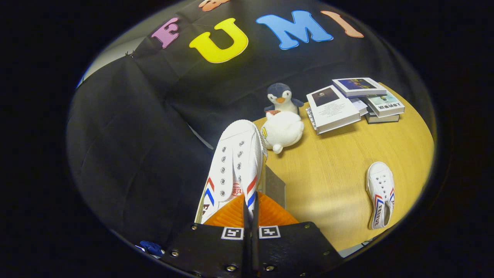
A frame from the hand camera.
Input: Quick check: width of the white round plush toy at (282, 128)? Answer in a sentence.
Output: The white round plush toy at (282, 128) has a width of 15.5 cm.
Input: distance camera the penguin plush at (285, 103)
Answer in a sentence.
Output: From where the picture was taken, the penguin plush at (285, 103) is about 50.1 cm away.
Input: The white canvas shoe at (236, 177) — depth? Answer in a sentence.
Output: Seen from the camera, the white canvas shoe at (236, 177) lies at a depth of 14.6 cm.
